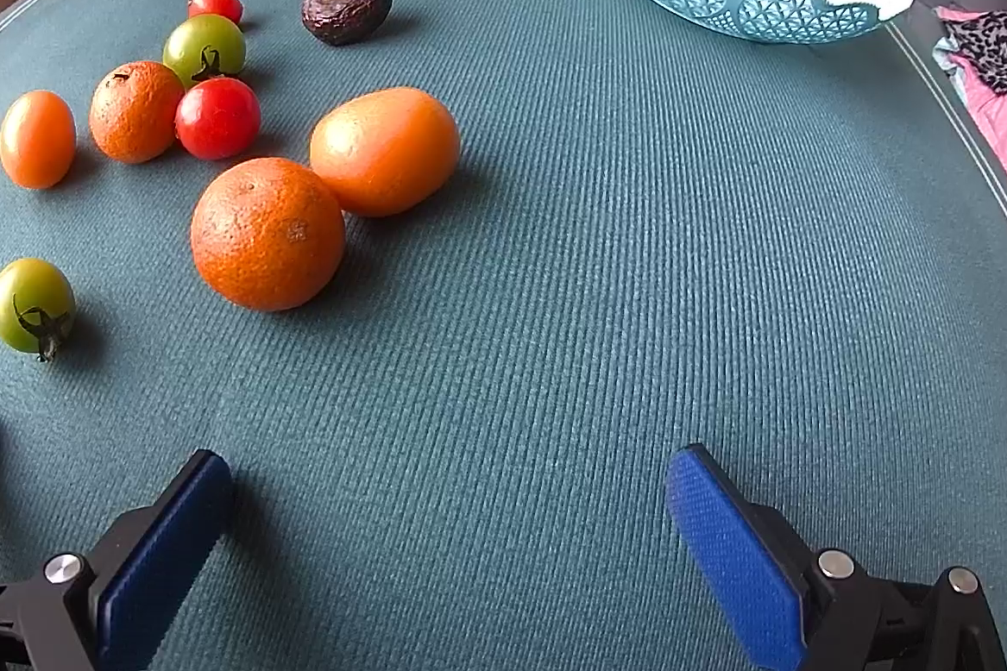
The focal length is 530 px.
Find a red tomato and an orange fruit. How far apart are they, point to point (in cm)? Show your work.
Red tomato: pixel (217, 116), depth ≈ 15.4 cm
Orange fruit: pixel (264, 226), depth ≈ 11.3 cm
Offset in the image plane ≈ 5.5 cm
Depth offset = 15.4 - 11.3 = 4.1 cm
Total distance = sqrt(offset in the image plane^2 + depth offset^2) = sqrt(5.5^2 + 4.1^2) = 6.9 cm
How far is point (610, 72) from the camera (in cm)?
19.7
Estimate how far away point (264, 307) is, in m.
0.12
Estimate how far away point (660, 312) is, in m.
0.13
